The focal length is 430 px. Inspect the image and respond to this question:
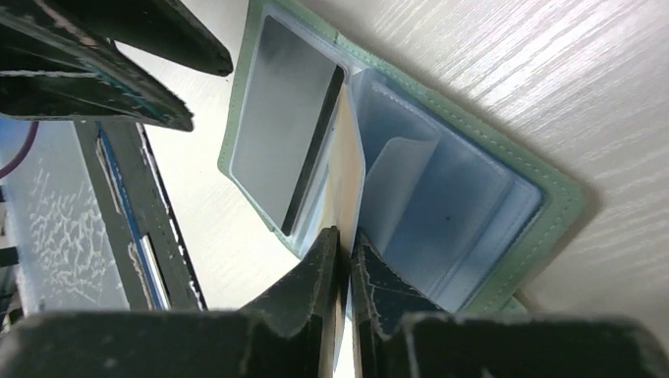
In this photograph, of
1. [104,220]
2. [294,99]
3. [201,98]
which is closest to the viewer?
[294,99]

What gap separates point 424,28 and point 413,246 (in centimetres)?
7.7

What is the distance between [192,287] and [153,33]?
0.566 feet

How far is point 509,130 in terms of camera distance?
0.13 meters

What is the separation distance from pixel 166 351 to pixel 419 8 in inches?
5.64

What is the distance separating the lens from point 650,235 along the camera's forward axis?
0.355 ft

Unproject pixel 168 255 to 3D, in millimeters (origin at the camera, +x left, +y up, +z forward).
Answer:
(119, -48, 307)

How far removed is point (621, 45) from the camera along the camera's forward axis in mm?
108

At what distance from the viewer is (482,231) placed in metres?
0.14

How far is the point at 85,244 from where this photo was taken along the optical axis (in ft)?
1.40

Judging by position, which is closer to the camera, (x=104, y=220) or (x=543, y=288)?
(x=543, y=288)

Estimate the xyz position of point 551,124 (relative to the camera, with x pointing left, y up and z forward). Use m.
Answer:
(-0.064, 0.019, 0.122)

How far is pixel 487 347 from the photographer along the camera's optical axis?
0.03m

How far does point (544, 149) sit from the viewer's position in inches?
4.88

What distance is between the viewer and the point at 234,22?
8.74 inches

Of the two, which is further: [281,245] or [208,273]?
[208,273]

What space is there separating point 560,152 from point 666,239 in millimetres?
34

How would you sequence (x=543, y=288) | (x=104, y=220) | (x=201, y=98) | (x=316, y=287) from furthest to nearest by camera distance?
(x=104, y=220), (x=201, y=98), (x=543, y=288), (x=316, y=287)

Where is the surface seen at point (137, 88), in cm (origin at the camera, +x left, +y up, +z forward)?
(7.2, 3.6, 15.6)

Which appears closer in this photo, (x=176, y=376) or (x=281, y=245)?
(x=176, y=376)

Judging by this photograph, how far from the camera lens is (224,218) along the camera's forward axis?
251mm

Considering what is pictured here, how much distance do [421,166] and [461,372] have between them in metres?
0.12

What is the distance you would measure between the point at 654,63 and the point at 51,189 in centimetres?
56.1
